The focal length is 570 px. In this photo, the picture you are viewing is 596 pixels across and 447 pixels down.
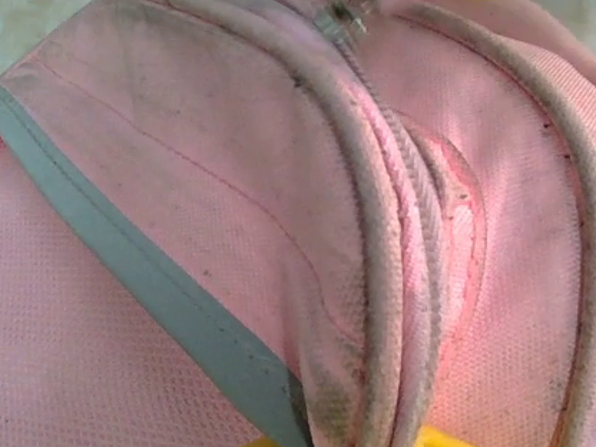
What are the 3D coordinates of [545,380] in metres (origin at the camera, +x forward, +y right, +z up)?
(0.089, 0.041, -0.026)

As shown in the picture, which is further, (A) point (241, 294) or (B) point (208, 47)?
(B) point (208, 47)

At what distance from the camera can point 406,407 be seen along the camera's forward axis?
0.070 m

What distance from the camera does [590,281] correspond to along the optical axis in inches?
3.56

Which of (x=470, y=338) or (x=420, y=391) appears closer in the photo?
(x=420, y=391)

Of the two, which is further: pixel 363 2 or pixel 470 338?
pixel 363 2

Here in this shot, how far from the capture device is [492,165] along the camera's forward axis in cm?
10.3

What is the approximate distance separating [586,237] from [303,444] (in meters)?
0.058

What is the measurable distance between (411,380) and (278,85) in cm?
5.9

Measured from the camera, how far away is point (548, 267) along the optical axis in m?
0.095

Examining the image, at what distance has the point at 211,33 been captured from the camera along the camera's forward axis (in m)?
0.122

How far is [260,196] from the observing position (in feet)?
0.347

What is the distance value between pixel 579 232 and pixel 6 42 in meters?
0.404

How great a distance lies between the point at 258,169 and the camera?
0.351 ft

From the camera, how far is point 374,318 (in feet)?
0.241

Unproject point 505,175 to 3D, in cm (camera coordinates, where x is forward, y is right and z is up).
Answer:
(10.2, 3.8, 0.9)

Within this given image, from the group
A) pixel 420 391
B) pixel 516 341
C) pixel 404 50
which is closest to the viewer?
pixel 420 391

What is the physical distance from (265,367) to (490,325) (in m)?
0.040

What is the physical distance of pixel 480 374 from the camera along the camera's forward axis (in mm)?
93

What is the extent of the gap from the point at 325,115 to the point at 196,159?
3.9 cm

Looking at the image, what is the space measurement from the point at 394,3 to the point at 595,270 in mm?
67

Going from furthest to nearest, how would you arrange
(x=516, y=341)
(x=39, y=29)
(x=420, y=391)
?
(x=39, y=29) > (x=516, y=341) > (x=420, y=391)

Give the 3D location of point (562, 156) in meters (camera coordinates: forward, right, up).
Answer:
(0.098, 0.047, 0.012)
